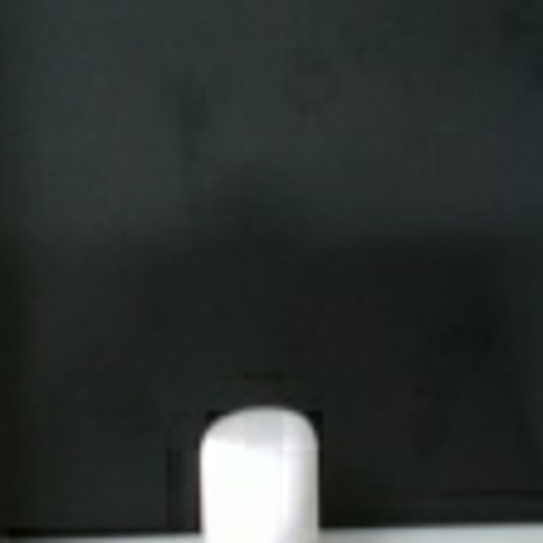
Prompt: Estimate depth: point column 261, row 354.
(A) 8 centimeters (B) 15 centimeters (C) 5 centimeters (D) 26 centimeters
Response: B

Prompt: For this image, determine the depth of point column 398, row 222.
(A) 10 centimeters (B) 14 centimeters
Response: B

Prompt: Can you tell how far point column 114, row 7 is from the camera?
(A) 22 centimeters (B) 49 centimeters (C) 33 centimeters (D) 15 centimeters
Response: D

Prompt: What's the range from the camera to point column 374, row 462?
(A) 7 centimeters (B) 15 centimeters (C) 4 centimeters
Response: B

